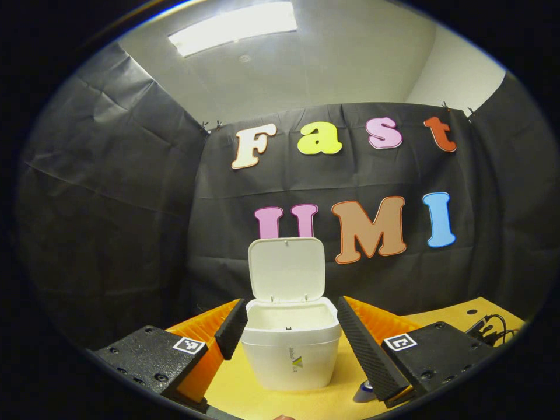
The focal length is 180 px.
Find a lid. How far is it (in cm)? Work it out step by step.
Pixel: (287, 258)
Edges: (249, 271), (324, 268)
Span in the image = √((324 − 249)² + (271 − 268)²) = 75 px
Actual span ≈ 18.9 cm
Distance from the camera = focal length × actual span ÷ span in the image = 180 × 18.9 ÷ 75 = 45.4 cm
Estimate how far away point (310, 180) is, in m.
0.857
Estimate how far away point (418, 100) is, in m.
1.144
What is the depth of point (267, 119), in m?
1.006
